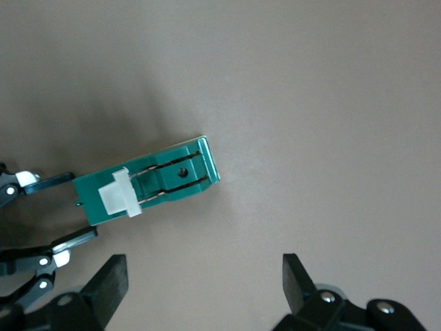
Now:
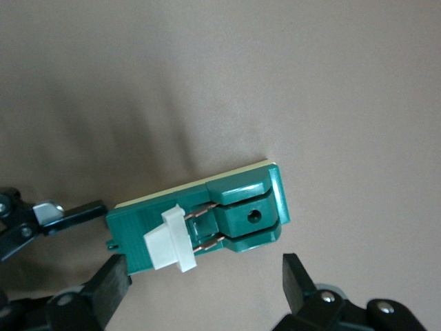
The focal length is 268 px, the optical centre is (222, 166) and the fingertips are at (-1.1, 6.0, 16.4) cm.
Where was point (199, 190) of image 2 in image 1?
[144, 157]
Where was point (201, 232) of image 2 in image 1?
[147, 189]
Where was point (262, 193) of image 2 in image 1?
[188, 155]
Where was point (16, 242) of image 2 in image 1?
[2, 199]
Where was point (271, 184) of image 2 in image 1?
[199, 150]
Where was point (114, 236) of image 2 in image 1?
[79, 195]
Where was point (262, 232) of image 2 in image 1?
[190, 185]
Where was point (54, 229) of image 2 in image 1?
[32, 190]
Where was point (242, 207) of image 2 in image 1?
[172, 166]
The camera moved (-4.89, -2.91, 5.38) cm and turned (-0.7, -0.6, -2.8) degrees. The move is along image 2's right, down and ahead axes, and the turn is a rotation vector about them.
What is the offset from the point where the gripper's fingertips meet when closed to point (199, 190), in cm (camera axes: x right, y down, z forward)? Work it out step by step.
In image 1: (144, 157)
Lens distortion: small
Without the rotation = (144, 157) rotated by (0.7, 0.6, 2.8) degrees = (148, 150)
Shift in x = 148 - 199 = -51 px
Pixels from centre = 148 - 222 = -74 px
Depth = (focal length * move right - pixels from centre * move ahead) / shift = (268 * (-4.89) - (-74) * 5.38) / (-51) = (-1310.52 - (-398.12)) / (-51) = -912.4 / (-51) = 17.9 cm
Right of the camera = (x - centre x) * depth / focal length = (199 - 222) * 17.9 / 268 = -1.5 cm
Down from the camera = (y - centre y) * depth / focal length = (190 - 166) * 17.9 / 268 = 1.6 cm
Offset = (right, down, depth) - fingertips = (-1.5, 1.6, 17.9) - (-1.1, 6.0, 16.4) = (-0.4, -4.4, 1.5) cm
Would the fingertips close on that exact spot? no
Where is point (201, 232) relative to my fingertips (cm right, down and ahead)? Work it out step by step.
In image 1: (147, 189)
Lens distortion: small
Without the rotation = (147, 189) rotated by (0.7, 0.6, 2.8) degrees = (149, 182)
Shift in x = 149 - 201 = -52 px
Pixels from centre = 149 - 222 = -73 px
Depth = (focal length * move right - pixels from centre * move ahead) / shift = (268 * (-4.89) - (-73) * 5.38) / (-52) = (-1310.52 - (-392.74)) / (-52) = -917.78 / (-52) = 17.6 cm
Right of the camera = (x - centre x) * depth / focal length = (201 - 222) * 17.6 / 268 = -1.4 cm
Down from the camera = (y - centre y) * depth / focal length = (232 - 166) * 17.6 / 268 = 4.3 cm
Offset = (right, down, depth) - fingertips = (-1.4, 4.3, 17.6) - (-1.1, 6.0, 16.4) = (-0.3, -1.7, 1.2) cm
Would the fingertips close on that exact spot? maybe
